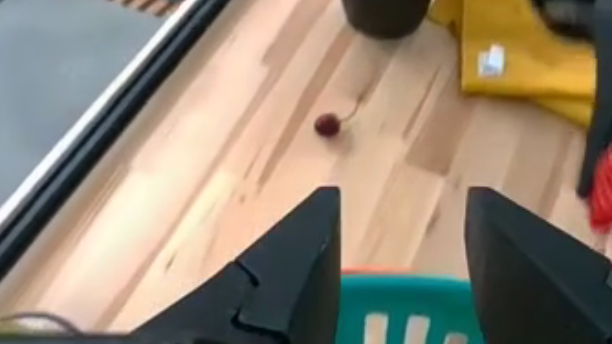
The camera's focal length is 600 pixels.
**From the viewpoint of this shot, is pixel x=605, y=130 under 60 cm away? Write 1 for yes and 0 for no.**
1

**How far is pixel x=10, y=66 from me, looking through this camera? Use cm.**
174.9 cm

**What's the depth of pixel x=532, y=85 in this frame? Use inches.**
20.2 in

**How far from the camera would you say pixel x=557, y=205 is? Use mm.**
467 mm

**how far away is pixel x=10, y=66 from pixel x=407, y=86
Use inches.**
60.8 in

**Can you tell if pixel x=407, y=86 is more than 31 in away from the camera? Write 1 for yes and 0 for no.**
0

